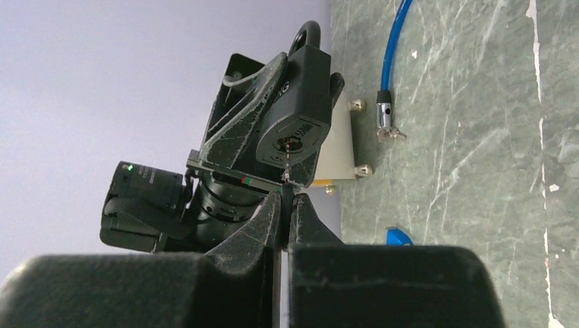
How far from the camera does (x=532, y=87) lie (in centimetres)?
28.3

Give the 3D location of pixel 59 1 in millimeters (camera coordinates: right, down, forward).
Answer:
(-469, -332, 667)

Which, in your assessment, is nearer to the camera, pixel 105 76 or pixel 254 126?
pixel 254 126

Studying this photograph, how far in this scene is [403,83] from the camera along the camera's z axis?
1.585 feet

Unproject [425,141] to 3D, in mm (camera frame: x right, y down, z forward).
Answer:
(191, -32, 440)

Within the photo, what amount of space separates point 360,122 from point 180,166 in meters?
0.399

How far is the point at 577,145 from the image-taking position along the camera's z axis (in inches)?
9.82

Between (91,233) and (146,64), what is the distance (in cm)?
37.1

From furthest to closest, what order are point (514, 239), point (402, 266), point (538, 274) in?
point (514, 239), point (538, 274), point (402, 266)

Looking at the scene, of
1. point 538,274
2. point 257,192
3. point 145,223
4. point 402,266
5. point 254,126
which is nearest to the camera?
point 402,266

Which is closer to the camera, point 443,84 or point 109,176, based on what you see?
point 443,84

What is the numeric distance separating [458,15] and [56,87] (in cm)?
73.4

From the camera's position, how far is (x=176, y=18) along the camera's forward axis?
0.718m

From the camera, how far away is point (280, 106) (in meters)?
0.161

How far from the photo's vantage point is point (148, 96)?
70.5 cm

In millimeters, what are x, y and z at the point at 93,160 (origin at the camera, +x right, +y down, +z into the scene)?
(-405, -7, 680)

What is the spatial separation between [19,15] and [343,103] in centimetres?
66.1

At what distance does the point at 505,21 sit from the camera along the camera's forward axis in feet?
1.003

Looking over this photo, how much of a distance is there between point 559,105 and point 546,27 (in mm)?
70

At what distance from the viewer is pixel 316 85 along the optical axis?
159 millimetres

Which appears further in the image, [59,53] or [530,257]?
[59,53]

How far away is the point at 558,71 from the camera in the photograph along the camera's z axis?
259 mm

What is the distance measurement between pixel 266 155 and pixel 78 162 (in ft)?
2.107
